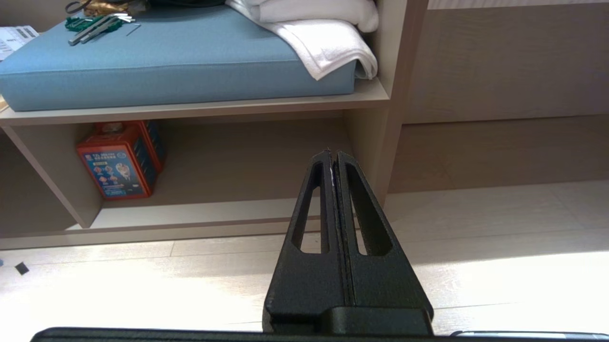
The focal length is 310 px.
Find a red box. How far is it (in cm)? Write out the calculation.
Pixel: (115, 157)
Endpoints: (105, 133), (132, 198)
Apparent size = sqrt((132 - 105)^2 + (198 - 133)^2) = 70 px
True size: about 19.8 cm
Depth = focal length * true size / apparent size = 310 * 19.8 / 70 = 87.7 cm
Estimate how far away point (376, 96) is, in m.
0.656
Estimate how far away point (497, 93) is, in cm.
123.5
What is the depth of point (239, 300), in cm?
76.4
